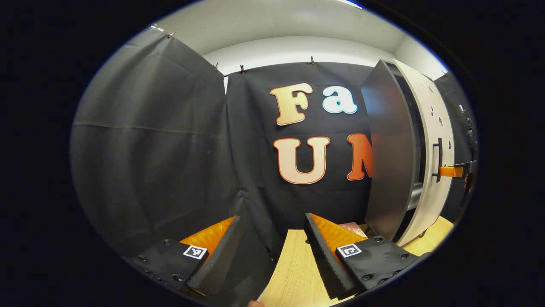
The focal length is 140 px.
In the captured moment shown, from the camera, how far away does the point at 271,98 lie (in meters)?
0.892

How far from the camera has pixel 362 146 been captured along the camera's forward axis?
0.725 m

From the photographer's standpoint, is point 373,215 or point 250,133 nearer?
point 373,215

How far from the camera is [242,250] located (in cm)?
68.2

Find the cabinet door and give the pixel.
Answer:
(428, 140)

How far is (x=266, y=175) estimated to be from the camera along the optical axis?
0.925 m

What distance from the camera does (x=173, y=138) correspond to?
1.524 feet

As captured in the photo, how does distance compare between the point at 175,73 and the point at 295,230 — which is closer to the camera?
the point at 175,73

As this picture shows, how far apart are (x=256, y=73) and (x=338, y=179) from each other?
3.631 feet

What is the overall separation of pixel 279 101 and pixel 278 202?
80.0 centimetres

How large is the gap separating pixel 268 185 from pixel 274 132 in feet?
1.361

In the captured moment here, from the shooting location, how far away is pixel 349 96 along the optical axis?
2.507ft

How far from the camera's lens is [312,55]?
0.838 meters

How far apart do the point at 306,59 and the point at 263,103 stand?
0.611 meters

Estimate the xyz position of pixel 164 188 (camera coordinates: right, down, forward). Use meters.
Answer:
(-0.415, 0.146, 0.388)

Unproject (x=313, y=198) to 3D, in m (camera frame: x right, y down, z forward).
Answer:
(0.268, 0.319, 0.828)

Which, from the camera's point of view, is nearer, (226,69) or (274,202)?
(274,202)

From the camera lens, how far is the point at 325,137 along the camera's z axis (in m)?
0.804
